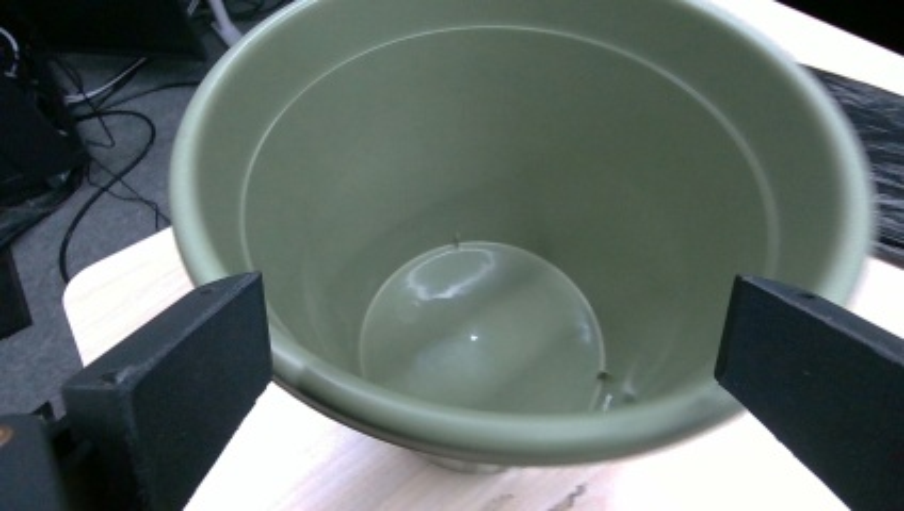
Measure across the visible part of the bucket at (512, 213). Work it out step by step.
True size ≈ 20.9 cm
Edges: (175, 232), (868, 232)
Size in the image = 868 - 175 = 693 px
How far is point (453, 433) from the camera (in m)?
0.11
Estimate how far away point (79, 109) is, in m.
1.51
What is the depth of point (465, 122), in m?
0.22
